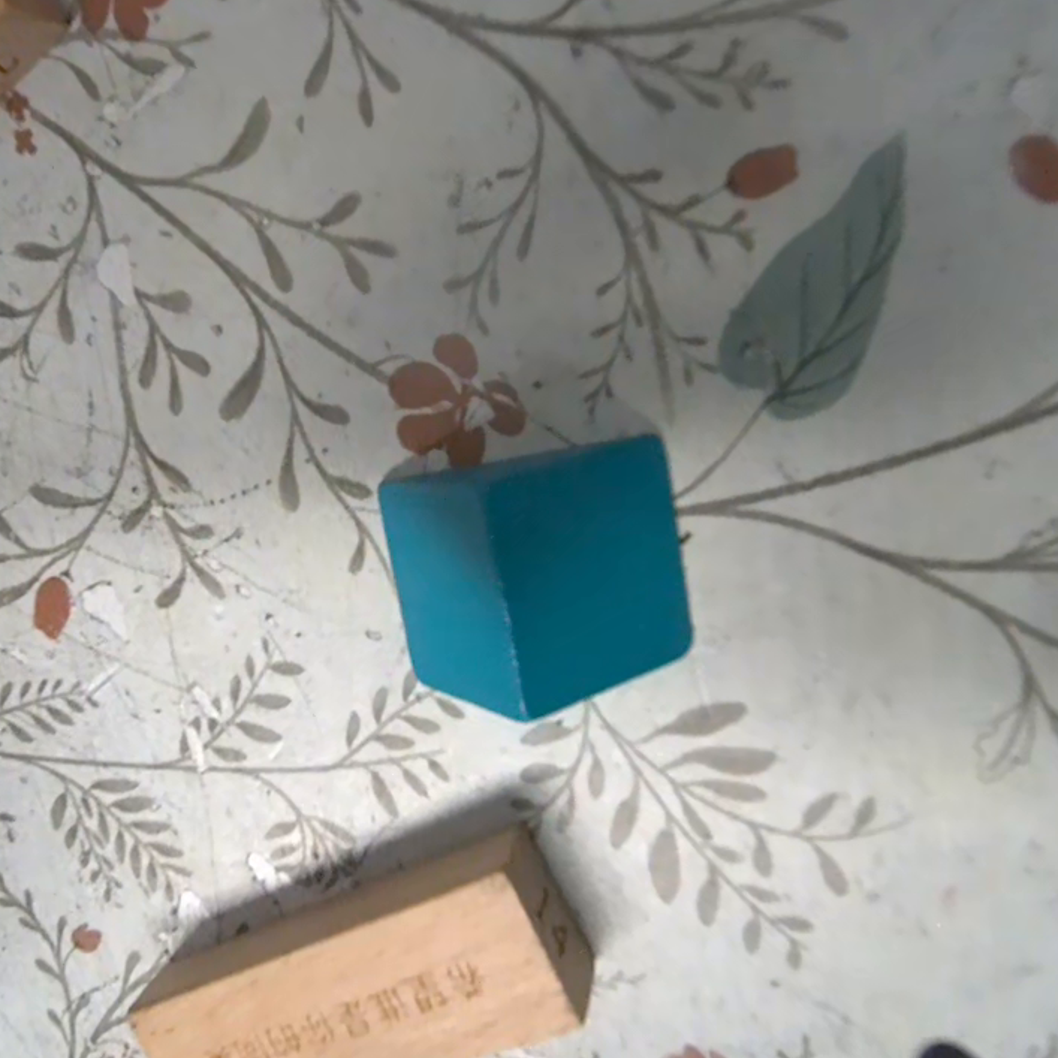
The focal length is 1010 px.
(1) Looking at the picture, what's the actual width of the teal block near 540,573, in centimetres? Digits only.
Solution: 4.1
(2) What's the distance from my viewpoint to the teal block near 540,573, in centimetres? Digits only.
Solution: 12.9
